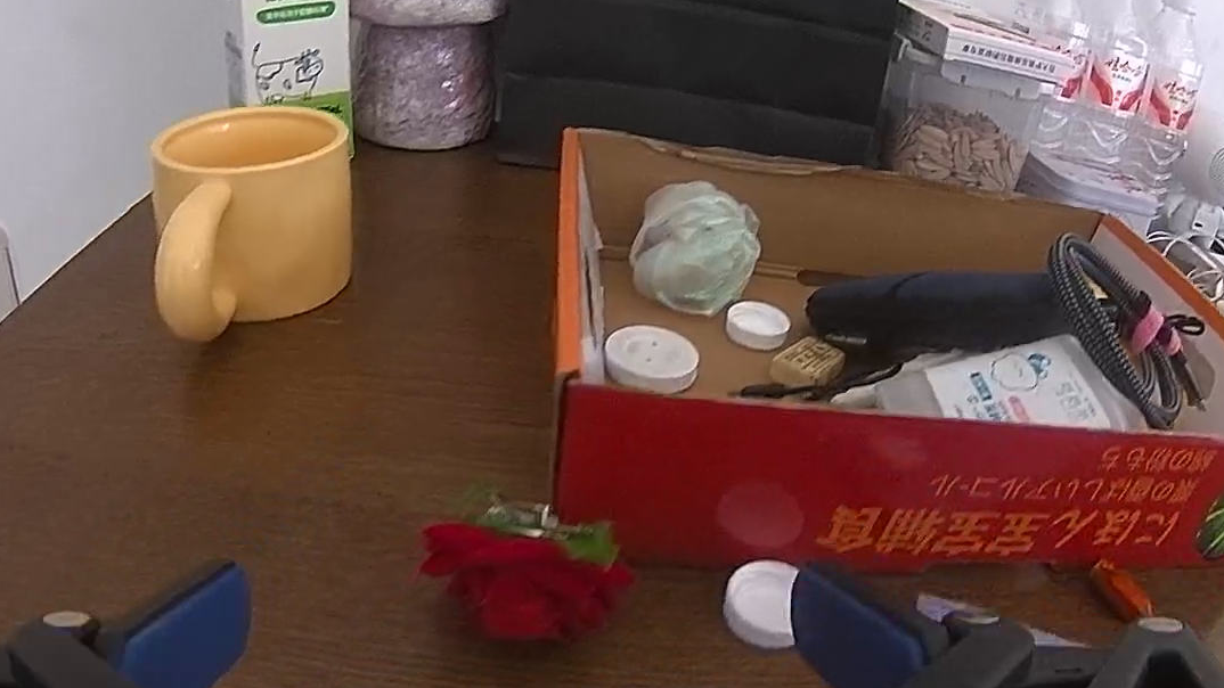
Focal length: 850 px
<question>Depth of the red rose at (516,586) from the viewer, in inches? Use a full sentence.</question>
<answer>From the lens, the red rose at (516,586) is about 8.5 inches away.</answer>
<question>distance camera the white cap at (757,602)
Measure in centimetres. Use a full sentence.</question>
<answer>Seen from the camera, the white cap at (757,602) lies at a depth of 24.5 centimetres.</answer>
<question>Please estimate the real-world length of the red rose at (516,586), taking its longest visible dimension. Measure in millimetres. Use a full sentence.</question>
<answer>End to end, the red rose at (516,586) spans about 52 millimetres.</answer>
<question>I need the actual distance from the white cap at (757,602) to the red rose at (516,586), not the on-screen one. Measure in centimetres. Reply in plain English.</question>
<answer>Straight-line distance, the white cap at (757,602) to the red rose at (516,586): 8.0 centimetres.</answer>
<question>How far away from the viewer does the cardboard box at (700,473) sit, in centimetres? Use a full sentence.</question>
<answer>The cardboard box at (700,473) sits 24.1 centimetres from the camera.</answer>
